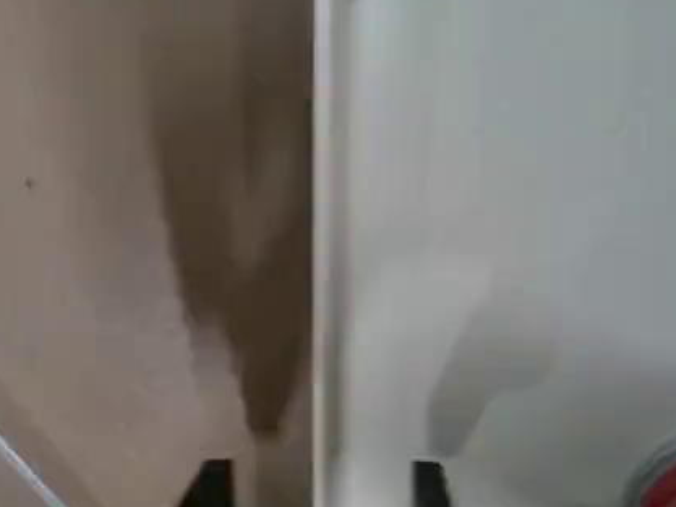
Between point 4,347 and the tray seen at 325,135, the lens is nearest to the tray seen at 325,135.
